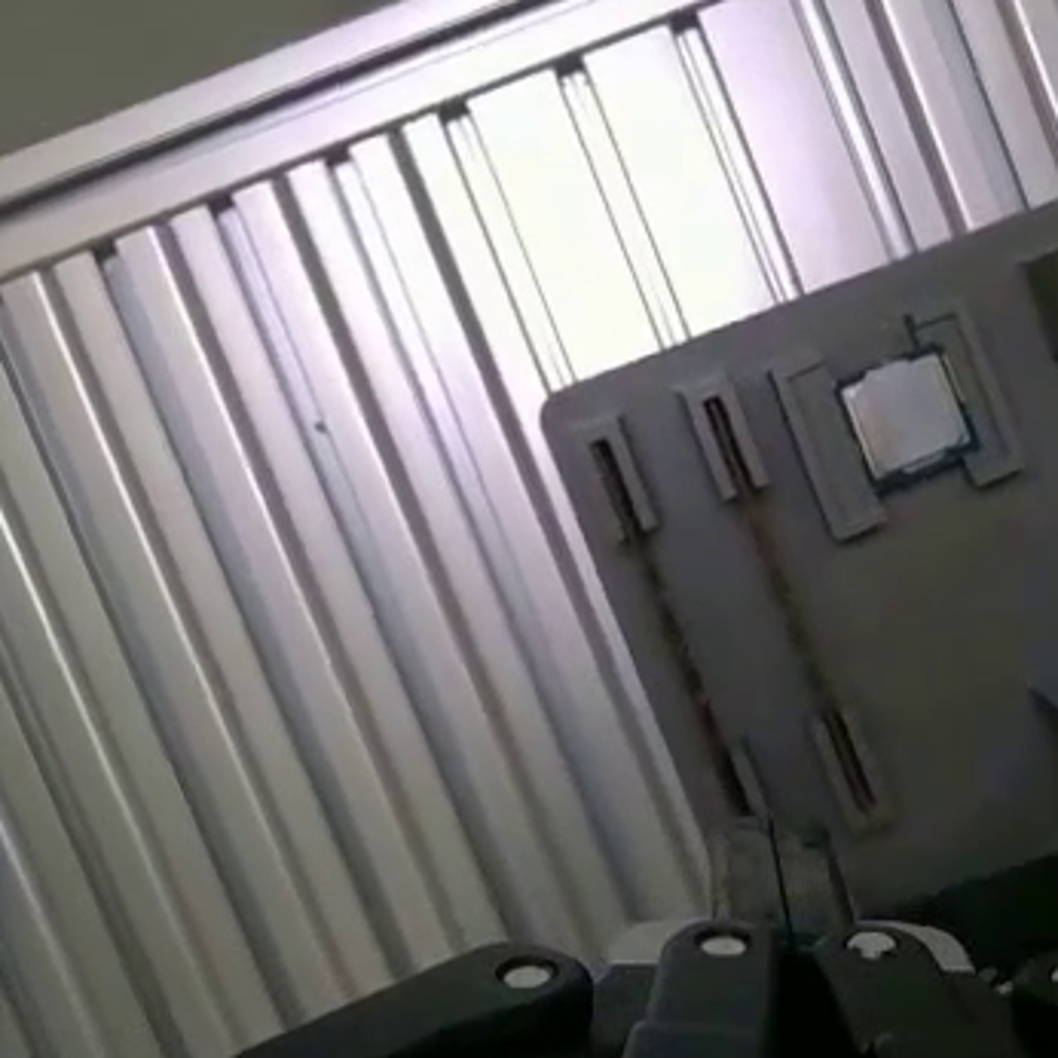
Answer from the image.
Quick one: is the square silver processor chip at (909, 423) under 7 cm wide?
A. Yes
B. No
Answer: A
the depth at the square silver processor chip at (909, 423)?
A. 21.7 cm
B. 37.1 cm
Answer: B
